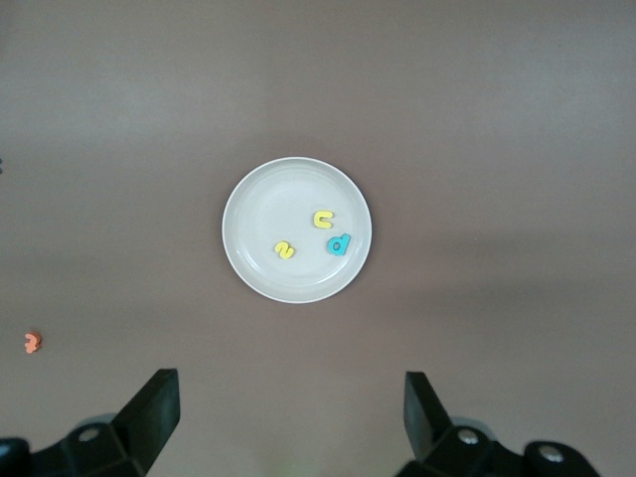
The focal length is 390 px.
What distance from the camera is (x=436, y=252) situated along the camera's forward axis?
1.772 feet

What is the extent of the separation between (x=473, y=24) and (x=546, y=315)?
0.41m

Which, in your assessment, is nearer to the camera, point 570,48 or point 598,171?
point 570,48

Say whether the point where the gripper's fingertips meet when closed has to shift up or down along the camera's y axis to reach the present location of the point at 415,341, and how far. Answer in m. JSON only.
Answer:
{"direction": "down", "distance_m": 0.090}

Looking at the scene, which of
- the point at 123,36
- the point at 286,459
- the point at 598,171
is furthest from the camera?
the point at 286,459

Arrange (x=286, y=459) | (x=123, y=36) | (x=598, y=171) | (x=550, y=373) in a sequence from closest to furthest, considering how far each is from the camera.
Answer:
(x=123, y=36) → (x=598, y=171) → (x=550, y=373) → (x=286, y=459)

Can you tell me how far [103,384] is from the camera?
59.0 centimetres

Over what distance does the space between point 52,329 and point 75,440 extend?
58.3 centimetres

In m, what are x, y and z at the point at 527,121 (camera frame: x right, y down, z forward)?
(0.272, -0.156, 0.502)

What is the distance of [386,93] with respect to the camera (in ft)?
1.63

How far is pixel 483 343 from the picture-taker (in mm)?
569

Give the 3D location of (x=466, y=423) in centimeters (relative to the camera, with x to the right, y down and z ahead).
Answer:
(22.9, 28.8, 59.8)

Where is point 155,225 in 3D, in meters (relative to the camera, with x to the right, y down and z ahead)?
(-0.230, -0.021, 0.535)

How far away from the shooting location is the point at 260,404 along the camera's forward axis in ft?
1.95

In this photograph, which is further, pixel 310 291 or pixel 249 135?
pixel 310 291

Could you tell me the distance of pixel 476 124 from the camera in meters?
0.50

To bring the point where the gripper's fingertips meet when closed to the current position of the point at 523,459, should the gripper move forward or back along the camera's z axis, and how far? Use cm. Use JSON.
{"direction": "back", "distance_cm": 6.4}

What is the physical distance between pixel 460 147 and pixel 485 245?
142 millimetres

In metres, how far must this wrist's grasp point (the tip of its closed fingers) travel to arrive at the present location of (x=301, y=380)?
0.45

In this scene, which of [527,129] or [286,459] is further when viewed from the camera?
[286,459]

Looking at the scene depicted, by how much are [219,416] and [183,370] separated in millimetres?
95

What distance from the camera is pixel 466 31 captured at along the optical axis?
480mm

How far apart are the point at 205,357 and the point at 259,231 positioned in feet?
0.70

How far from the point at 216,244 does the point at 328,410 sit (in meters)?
0.31

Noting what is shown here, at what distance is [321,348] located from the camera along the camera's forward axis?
1.880ft

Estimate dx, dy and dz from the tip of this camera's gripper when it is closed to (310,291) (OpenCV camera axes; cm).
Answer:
(-0.3, 1.3, 37.7)

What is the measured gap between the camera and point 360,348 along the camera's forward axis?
1.878ft
